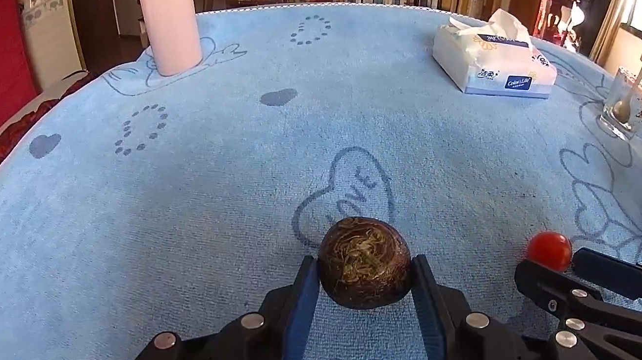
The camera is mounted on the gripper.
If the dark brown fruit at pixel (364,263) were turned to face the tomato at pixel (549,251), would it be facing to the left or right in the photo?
right
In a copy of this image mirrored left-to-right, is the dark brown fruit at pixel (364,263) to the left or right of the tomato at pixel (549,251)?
right
